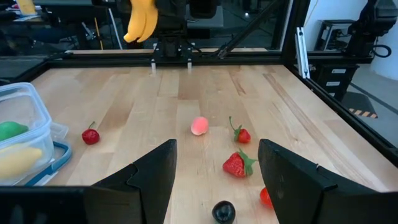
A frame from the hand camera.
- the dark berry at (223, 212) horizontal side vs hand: Right
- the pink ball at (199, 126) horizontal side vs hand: Left
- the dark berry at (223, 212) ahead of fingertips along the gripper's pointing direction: 6.9 centimetres
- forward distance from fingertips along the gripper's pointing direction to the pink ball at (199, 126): 21.6 centimetres
